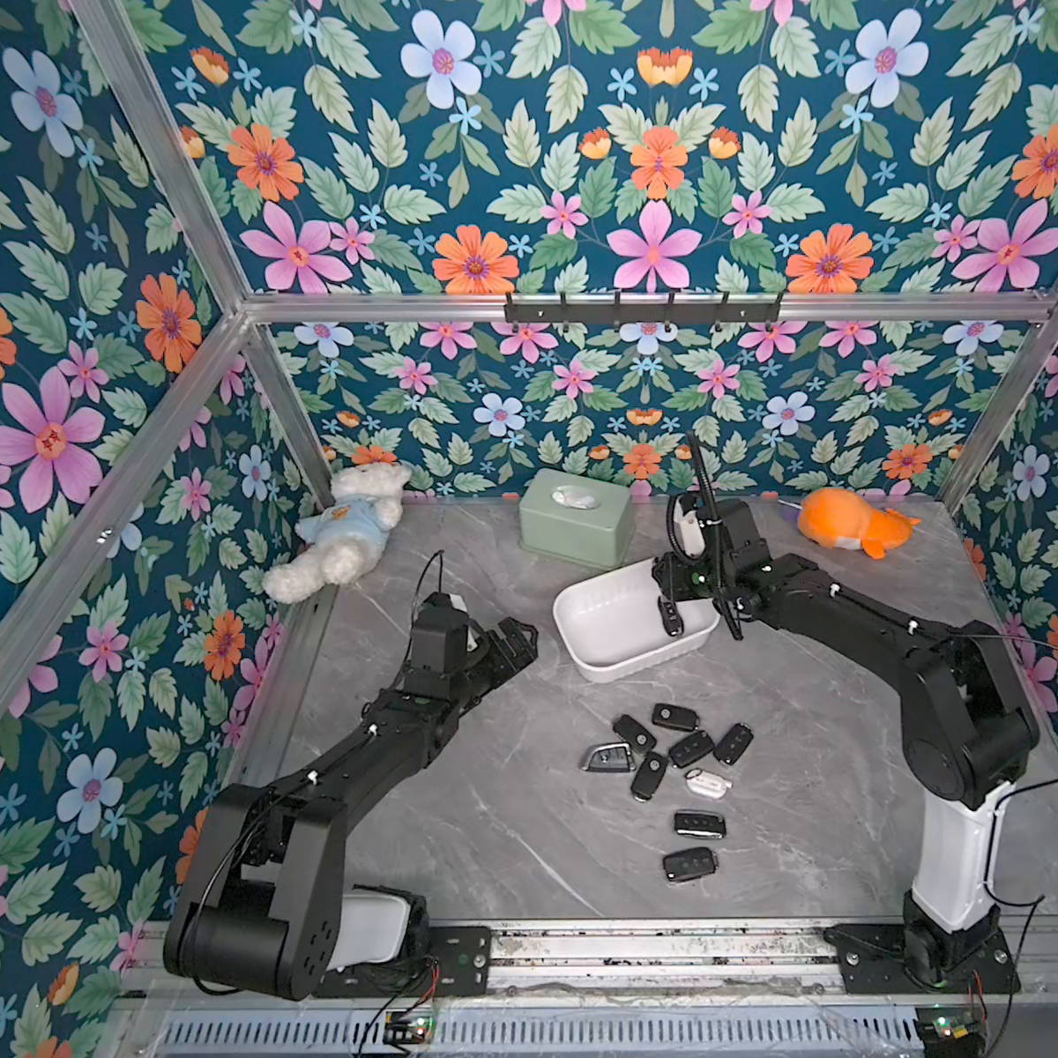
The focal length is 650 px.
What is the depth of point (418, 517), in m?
1.21
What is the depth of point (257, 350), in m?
0.98
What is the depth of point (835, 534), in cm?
110.1
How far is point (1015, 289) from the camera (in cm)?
94.3
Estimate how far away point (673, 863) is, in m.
0.81
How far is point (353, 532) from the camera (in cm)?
107.2
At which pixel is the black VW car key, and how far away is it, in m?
(648, 777), 0.888 m
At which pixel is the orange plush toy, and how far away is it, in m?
(829, 516), 1.104 m
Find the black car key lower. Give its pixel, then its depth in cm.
(693, 823), 83.8 cm
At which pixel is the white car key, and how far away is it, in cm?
(711, 786), 87.5 cm
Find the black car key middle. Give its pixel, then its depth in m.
(674, 717), 0.941 m
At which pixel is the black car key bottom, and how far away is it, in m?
(691, 862), 0.807 m
